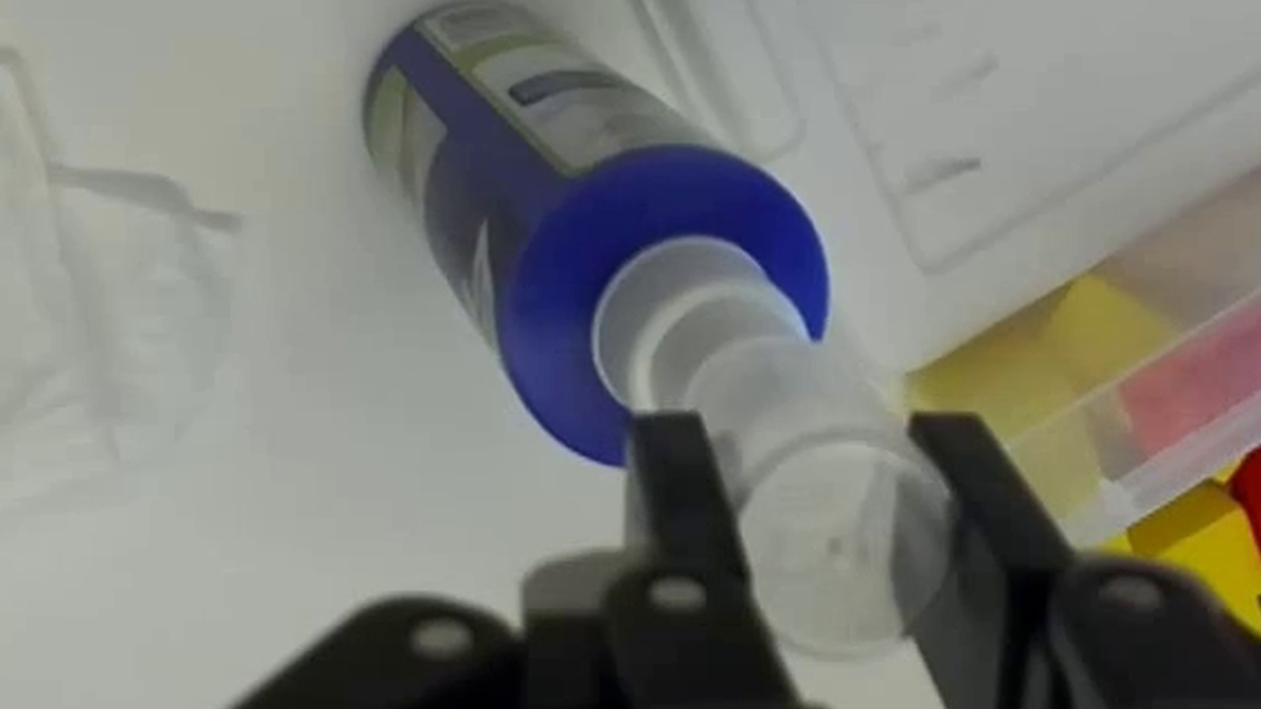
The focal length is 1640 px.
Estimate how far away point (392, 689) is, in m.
0.114
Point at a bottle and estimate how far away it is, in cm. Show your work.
Pixel: (627, 247)
Endpoints: (557, 440), (780, 186)
Apparent span = √((780 − 557)² + (440 − 186)²) = 338 px
True span ≈ 5.0 cm
Depth = focal length × true span ÷ apparent span = 1640 × 5.0 ÷ 338 = 24.3 cm
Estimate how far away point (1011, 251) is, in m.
0.407
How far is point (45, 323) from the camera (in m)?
0.356
